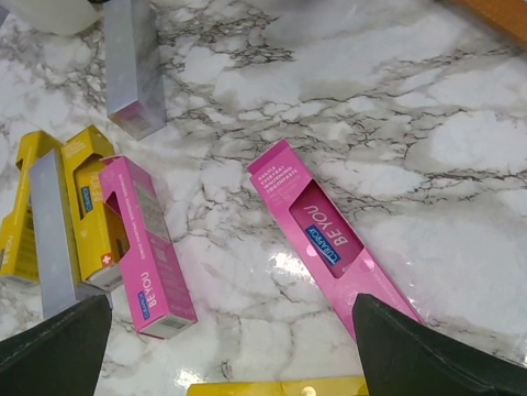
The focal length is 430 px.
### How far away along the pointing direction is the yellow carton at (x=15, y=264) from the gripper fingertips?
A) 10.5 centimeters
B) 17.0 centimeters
B)

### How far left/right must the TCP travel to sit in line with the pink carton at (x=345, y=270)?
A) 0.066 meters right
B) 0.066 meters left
A)

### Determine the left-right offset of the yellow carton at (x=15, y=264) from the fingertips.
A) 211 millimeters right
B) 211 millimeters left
B)

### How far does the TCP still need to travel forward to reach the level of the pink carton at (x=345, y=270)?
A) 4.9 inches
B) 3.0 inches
B)

